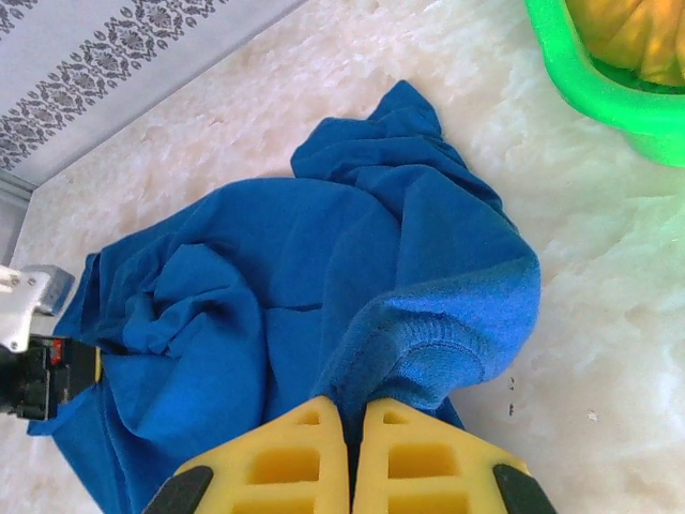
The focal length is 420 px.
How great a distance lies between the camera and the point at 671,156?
0.731ft

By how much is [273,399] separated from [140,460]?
0.14 metres

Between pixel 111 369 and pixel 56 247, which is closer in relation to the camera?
pixel 111 369

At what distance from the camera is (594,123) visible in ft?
0.87

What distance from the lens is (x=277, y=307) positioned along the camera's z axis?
0.32 meters

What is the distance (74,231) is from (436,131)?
575 mm

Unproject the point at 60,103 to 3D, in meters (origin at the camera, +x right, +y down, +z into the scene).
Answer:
(-0.457, -0.256, 0.673)

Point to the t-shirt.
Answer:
(321, 268)

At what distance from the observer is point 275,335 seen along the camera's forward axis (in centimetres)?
31.6

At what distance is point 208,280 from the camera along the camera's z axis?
0.36m

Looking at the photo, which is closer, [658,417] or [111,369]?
[658,417]

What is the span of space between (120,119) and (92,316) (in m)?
0.39

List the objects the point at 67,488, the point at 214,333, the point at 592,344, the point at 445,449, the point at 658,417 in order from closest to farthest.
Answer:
the point at 445,449 < the point at 658,417 < the point at 592,344 < the point at 214,333 < the point at 67,488

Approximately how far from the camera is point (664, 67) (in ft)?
0.72

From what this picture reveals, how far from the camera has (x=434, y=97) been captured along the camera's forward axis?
0.34 m

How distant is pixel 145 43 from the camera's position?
591 mm

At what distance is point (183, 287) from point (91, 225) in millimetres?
322

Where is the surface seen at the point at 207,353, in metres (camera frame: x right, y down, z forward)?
(-0.104, 0.071, 0.323)
